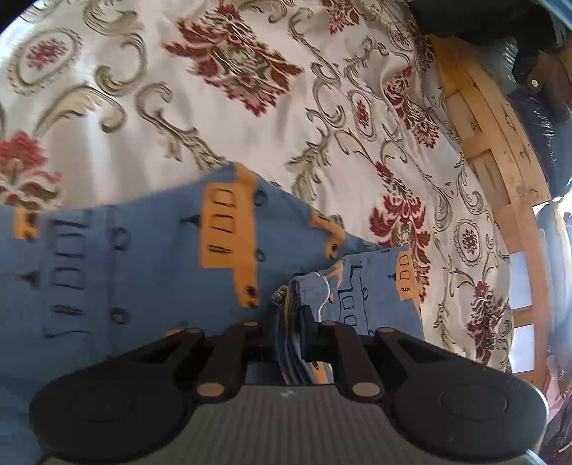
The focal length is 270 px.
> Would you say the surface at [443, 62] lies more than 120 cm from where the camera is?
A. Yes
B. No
B
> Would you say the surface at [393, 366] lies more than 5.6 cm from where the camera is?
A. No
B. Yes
B
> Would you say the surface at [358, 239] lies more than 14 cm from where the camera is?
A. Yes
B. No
A
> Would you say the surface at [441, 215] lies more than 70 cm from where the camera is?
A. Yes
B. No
B
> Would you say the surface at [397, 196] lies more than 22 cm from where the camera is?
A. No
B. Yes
B
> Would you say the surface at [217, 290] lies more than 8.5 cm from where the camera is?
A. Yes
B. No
A
